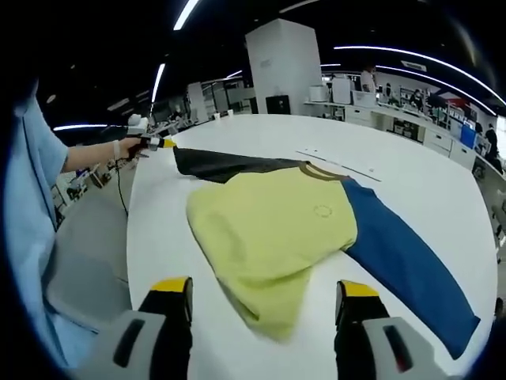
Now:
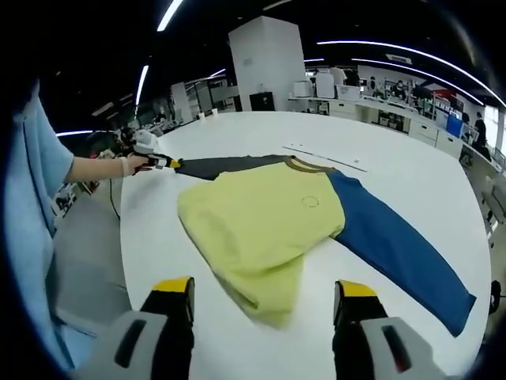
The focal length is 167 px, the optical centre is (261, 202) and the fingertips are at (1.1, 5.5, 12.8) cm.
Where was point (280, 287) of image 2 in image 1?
[284, 299]
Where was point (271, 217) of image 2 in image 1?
[281, 224]
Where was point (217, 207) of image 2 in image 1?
[226, 211]
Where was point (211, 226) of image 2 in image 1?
[219, 230]
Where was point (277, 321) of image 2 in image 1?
[279, 334]
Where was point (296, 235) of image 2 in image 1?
[306, 245]
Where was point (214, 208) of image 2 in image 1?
[223, 211]
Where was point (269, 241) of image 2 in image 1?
[277, 250]
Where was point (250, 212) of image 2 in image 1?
[260, 218]
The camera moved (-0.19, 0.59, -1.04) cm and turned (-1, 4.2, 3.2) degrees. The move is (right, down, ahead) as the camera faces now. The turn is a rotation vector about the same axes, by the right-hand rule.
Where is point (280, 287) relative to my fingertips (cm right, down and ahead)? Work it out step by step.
Match in image 1: (284, 299)
Lens distortion: too large to triangulate
Depth by eye ≈ 18.4 cm
Right of the camera ≈ 2.3 cm
Down from the camera ≈ 10.4 cm
From the fingertips = (right, down, depth) - fingertips = (2.3, 10.4, 18.4) - (1.1, 5.5, 12.8) = (1.2, 4.9, 5.6) cm
Between the fingers? no
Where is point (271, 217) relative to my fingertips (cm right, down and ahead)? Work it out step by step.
Match in image 1: (281, 224)
Lens distortion: small
Corrected for the turn = (281, 224) rotated by (1, -4.2, -3.2) degrees = (270, 220)
Shift in y = 220 - 217 = 3 px, too small to triangulate
Depth by eye ≈ 28.2 cm
Right of the camera = (x - centre x) · depth / focal length = (271 - 261) · 28.2 / 167 = 1.7 cm
Down from the camera = (y - centre y) · depth / focal length = (217 - 202) · 28.2 / 167 = 2.5 cm
From the fingertips = (right, down, depth) - fingertips = (1.7, 2.5, 28.2) - (1.1, 5.5, 12.8) = (0.6, -3.0, 15.4) cm
Between the fingers? no
